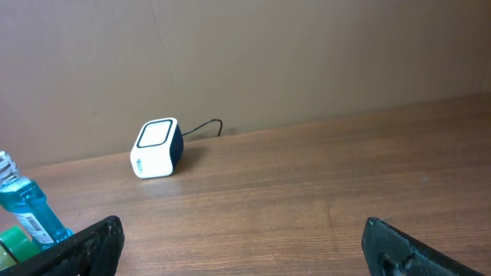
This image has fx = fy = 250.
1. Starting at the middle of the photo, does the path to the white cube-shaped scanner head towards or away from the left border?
towards
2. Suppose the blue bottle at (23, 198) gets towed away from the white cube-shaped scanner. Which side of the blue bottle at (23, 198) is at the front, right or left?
left
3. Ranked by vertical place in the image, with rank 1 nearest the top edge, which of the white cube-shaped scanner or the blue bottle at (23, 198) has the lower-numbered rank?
the white cube-shaped scanner
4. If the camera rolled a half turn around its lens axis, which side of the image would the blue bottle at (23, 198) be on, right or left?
right
